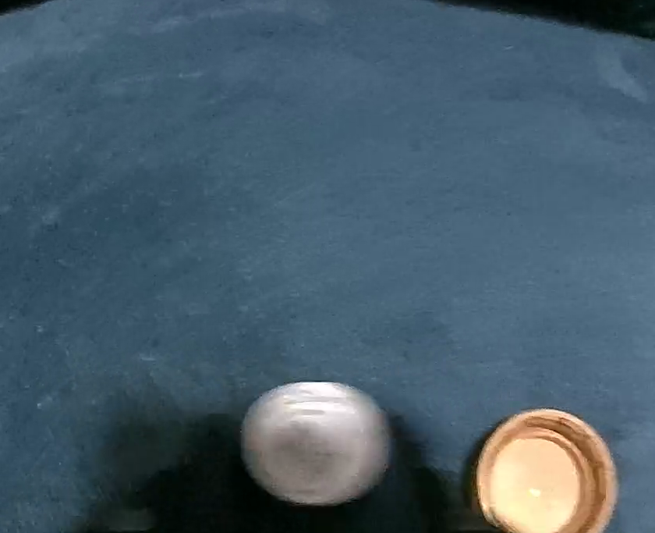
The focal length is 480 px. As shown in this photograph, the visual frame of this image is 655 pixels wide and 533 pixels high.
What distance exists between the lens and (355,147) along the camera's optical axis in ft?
0.560

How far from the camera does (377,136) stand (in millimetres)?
175

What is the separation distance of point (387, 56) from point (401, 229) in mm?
103

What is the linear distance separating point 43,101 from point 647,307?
0.259 meters

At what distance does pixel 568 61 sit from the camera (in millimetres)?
233

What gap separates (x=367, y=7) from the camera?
0.772 feet

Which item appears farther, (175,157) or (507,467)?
(175,157)

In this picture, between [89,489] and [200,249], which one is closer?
[89,489]

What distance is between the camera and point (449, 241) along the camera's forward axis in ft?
0.494

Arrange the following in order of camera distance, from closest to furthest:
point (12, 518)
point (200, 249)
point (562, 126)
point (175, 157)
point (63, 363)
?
point (12, 518) → point (63, 363) → point (200, 249) → point (175, 157) → point (562, 126)

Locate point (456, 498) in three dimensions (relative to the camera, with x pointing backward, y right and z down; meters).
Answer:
(-0.106, 0.033, 0.057)

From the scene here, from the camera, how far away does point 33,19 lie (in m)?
0.226

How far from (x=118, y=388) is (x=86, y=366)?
0.039ft

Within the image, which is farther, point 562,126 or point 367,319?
point 562,126

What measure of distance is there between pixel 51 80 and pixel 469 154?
7.45 inches

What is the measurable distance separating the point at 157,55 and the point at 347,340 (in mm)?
161

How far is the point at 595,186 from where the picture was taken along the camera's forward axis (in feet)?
0.573

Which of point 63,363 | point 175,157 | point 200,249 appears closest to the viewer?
point 63,363

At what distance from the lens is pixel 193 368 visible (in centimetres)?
12.0

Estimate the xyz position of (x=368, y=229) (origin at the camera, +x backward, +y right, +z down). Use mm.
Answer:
(-150, 13, -12)

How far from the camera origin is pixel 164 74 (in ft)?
0.622

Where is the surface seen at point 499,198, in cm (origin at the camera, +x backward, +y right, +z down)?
(-16.4, 6.2, -2.5)

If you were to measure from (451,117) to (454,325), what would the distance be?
0.096m
